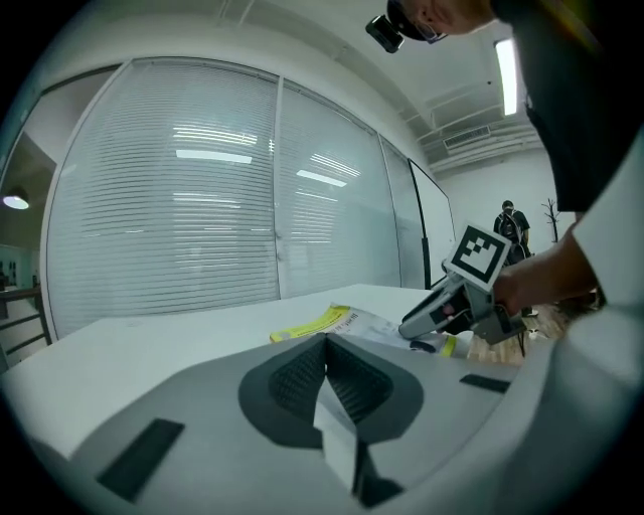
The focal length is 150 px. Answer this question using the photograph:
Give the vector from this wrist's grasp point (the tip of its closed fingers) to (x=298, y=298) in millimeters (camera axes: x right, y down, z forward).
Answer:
(-113, 122, 527)

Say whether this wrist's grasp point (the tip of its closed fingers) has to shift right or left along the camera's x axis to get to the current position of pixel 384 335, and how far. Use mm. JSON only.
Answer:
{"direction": "right", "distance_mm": 96}

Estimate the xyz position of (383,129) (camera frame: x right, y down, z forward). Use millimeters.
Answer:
(684, -1444, 1332)

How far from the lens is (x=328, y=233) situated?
798 millimetres

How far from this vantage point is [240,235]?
55.1cm

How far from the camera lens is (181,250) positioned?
41.9 cm

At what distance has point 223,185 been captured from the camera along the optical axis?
1.675ft

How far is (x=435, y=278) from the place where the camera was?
0.868 m

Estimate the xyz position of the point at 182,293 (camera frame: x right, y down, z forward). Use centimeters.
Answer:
(-49.1, 12.5, 41.3)

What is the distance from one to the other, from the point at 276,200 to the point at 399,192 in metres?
1.258

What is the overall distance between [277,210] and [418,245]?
152.4 cm

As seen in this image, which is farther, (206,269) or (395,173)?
(395,173)

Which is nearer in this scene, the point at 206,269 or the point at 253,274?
the point at 206,269

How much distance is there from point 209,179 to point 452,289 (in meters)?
0.772

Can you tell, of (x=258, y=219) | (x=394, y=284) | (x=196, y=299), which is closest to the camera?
(x=196, y=299)

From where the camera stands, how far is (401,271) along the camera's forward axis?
4.098 feet

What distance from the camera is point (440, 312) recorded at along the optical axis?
168mm

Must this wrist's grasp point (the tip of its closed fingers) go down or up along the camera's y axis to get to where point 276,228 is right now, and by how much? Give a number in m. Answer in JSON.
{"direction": "up", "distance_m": 0.178}

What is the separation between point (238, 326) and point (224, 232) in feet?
1.172

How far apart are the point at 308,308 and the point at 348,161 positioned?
38.15 inches

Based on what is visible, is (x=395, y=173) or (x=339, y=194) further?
(x=395, y=173)

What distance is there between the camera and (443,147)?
79.37 inches

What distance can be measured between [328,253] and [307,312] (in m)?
0.394

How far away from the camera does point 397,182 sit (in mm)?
1336

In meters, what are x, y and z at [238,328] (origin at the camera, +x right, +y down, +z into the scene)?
(-0.210, 0.178, 0.332)

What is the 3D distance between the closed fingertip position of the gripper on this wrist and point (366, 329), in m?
0.177

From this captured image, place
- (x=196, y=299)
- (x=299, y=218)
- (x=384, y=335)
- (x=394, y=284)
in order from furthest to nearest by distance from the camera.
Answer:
(x=394, y=284)
(x=299, y=218)
(x=196, y=299)
(x=384, y=335)
